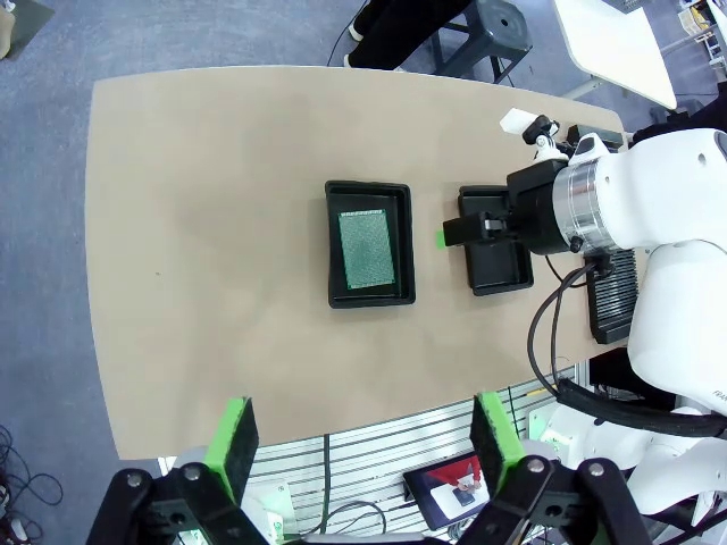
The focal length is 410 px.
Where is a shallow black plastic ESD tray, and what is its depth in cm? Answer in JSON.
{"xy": [344, 195], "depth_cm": 63.3}
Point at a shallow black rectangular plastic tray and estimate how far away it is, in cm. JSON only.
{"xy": [498, 267], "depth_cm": 72.4}
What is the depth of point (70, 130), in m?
1.190
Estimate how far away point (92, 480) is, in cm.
118.3
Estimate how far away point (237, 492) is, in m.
0.109
